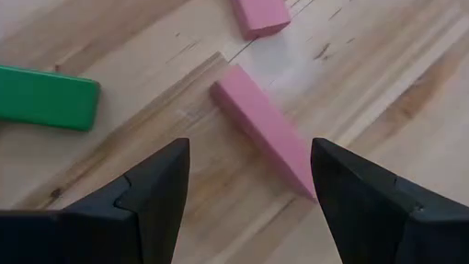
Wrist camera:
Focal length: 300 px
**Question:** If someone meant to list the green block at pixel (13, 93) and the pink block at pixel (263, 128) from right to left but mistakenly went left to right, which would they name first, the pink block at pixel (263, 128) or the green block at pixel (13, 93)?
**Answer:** the green block

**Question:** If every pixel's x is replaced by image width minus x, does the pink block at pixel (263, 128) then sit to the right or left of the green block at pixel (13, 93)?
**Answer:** left

